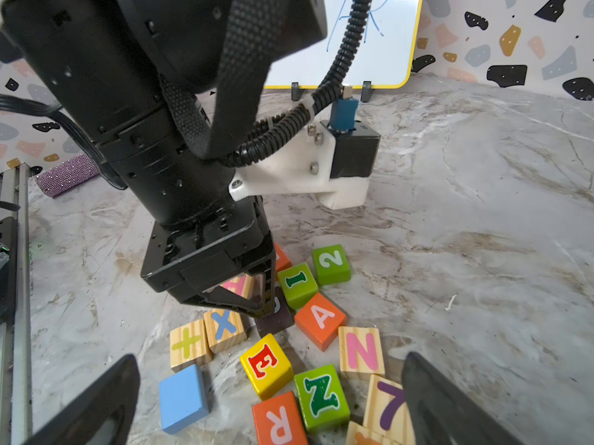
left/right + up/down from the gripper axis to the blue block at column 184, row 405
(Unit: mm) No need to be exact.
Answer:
left by 61 millimeters; down by 107 millimeters
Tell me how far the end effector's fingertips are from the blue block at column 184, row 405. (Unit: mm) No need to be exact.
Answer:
around 133 millimeters
